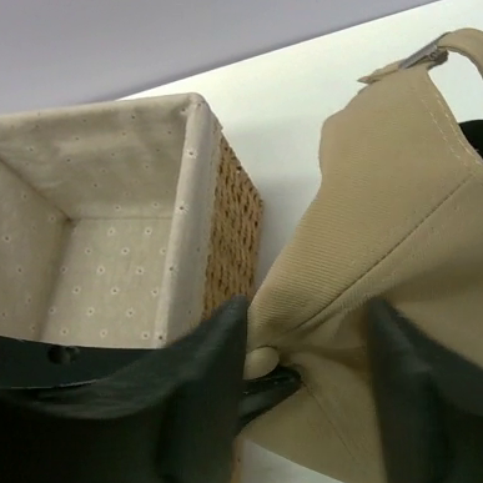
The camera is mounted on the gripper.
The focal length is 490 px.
Prompt: Left of the end effector or right of it, where's the little top button?
Response: It's left for the little top button.

Prompt: Left of the end effector or right of it, where's the tan cap?
Response: It's right for the tan cap.

Prompt: How far is it, along the gripper's heading, from the fingertips to the tan cap?
Response: 20 millimeters along the approach axis.

